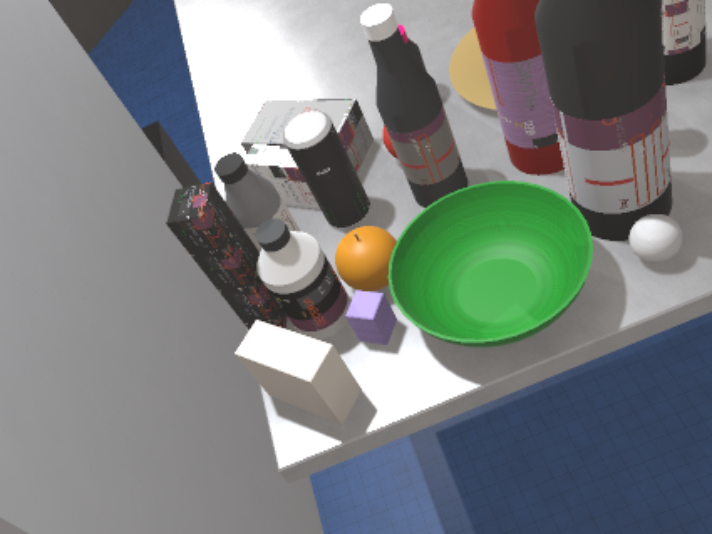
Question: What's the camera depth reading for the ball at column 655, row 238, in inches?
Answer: 27.8

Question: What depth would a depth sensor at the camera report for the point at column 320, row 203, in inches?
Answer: 34.0

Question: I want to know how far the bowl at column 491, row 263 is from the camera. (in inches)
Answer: 31.1

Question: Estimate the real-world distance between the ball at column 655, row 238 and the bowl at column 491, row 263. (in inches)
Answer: 6.0

